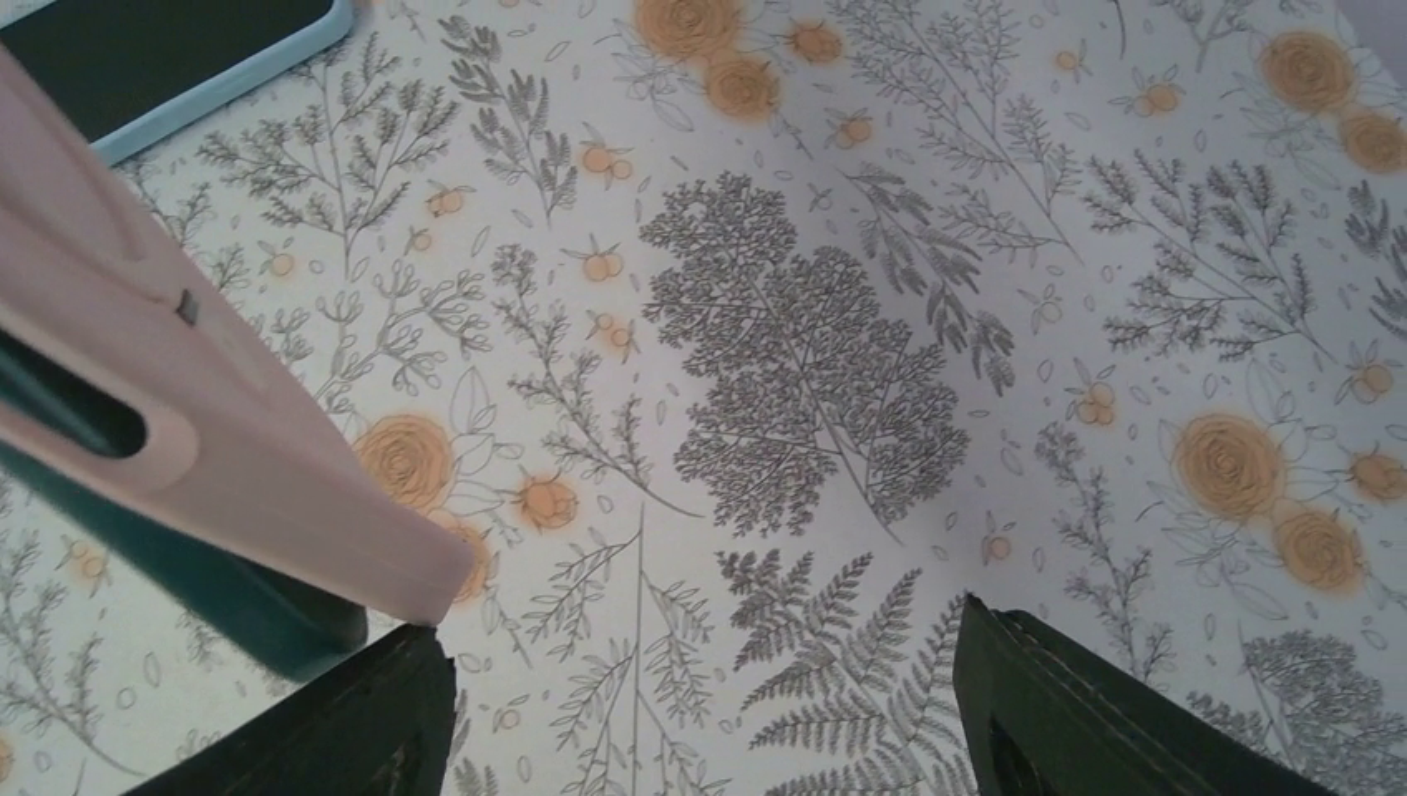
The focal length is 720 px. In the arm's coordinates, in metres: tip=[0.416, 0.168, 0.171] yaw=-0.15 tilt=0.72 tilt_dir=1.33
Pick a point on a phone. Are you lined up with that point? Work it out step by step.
Phone: at (138, 65)
Spot straight below the gripper: (692, 624)
Offset right in the image ≈ -0.224 m
Offset up in the image ≈ 0.214 m
Image right, in the arm's axes = (cos(yaw), sin(yaw)) = (cos(-0.15), sin(-0.15)) = (0.989, -0.149)
Image up, in the arm's axes = (-sin(yaw), cos(yaw)) = (0.149, 0.989)
Move = offset right × image right + offset up × image up = -0.224 × (0.989, -0.149) + 0.214 × (0.149, 0.989) = (-0.190, 0.245) m
New position = tip + move = (0.416, 0.168) + (-0.190, 0.245) = (0.226, 0.413) m
Length of the move = √((-0.190)² + 0.245²) = 0.310 m
Lined up (within 0.02 m)? 0.310 ≥ 0.02, so no
